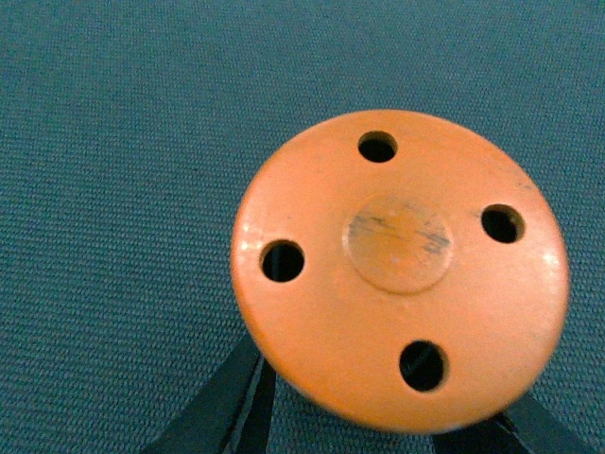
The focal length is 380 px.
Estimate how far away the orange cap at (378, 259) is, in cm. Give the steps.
Physical size ≈ 5.7 cm
Endpoints: (246, 193), (554, 348)
Apparent size = sqrt((554 - 246)^2 + (348 - 193)^2) = 345 px
Depth = focal length * physical size / apparent size = 380 * 5.7 / 345 = 6.3 cm
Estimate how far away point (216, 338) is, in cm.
12.3
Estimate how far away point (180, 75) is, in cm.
17.1
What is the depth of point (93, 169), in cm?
15.0
